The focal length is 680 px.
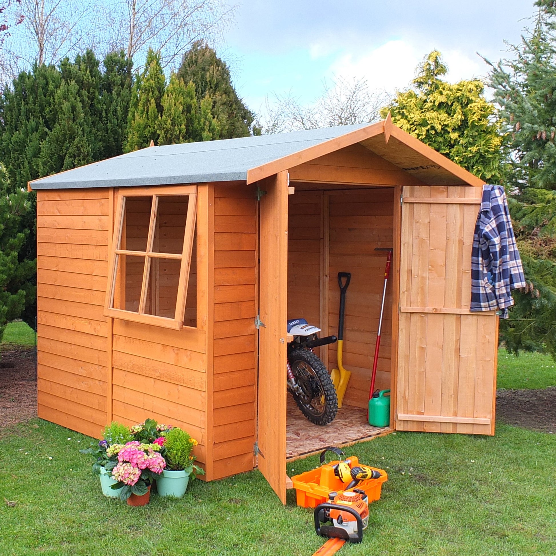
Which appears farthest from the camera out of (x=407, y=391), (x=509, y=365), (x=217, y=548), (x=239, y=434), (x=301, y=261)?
(x=509, y=365)

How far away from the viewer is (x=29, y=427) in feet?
19.9

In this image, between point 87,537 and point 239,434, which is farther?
point 239,434

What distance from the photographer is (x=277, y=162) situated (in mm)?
4164

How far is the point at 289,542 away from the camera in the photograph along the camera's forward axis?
12.4 feet

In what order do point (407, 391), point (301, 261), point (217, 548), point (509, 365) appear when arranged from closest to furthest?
point (217, 548)
point (407, 391)
point (301, 261)
point (509, 365)

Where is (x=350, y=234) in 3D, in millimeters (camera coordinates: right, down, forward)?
(707, -423, 6617)

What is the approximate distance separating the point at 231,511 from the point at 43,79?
6710mm

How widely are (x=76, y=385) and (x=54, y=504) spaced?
173 centimetres

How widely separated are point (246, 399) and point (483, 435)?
2205 millimetres

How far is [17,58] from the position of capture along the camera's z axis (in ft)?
59.2

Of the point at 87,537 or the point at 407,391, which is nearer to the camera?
the point at 87,537

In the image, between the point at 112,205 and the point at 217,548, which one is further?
the point at 112,205

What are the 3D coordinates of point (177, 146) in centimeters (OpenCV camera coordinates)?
(-98, -128, 661)

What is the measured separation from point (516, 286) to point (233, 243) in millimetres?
2304

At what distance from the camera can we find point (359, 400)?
6.62m

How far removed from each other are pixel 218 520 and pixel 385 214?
130 inches

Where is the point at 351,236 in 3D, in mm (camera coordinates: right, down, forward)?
(714, -405, 6609)

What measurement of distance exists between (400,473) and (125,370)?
7.38ft

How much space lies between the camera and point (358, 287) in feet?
21.6

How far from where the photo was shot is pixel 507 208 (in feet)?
17.9

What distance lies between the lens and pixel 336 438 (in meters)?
5.64

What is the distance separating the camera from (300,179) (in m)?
4.79
